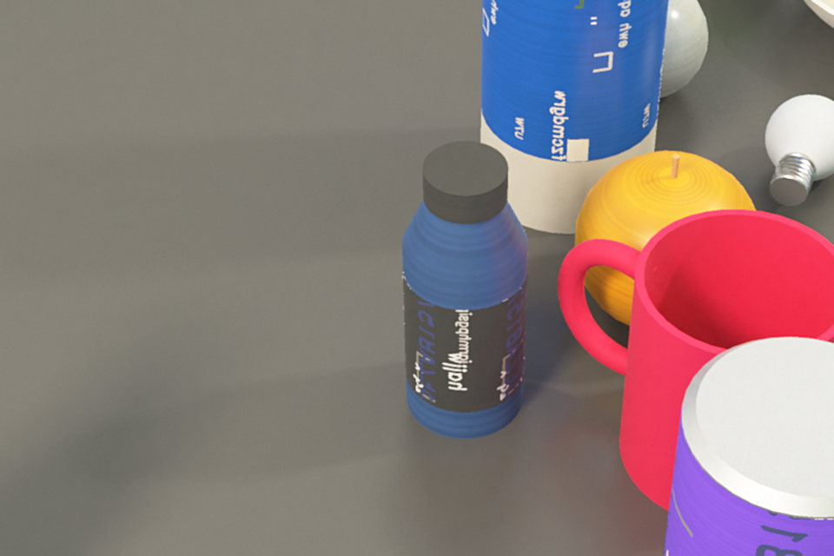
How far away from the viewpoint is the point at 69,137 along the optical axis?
2.713 feet

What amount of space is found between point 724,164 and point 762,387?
0.874ft

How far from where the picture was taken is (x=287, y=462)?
26.79 inches

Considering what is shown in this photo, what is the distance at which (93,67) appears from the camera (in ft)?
2.842

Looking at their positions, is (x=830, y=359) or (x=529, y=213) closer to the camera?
(x=830, y=359)

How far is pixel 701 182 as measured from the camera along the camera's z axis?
69.2 cm

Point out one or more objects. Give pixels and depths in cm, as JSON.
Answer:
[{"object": "bulb", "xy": [800, 147], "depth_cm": 76.8}]

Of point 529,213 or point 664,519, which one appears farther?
point 529,213

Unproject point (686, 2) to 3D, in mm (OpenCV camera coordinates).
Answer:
(122, -125, 809)

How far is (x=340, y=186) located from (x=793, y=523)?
0.329m

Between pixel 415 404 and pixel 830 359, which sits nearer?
pixel 830 359

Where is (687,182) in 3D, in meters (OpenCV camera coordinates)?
(0.104, -0.037, 0.691)

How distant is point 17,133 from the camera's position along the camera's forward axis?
0.830 metres

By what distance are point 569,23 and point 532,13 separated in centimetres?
1.5

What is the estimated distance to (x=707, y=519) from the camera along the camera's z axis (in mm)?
547

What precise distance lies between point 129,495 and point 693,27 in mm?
332

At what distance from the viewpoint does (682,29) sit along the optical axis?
0.803 metres

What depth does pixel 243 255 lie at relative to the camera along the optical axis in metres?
0.766
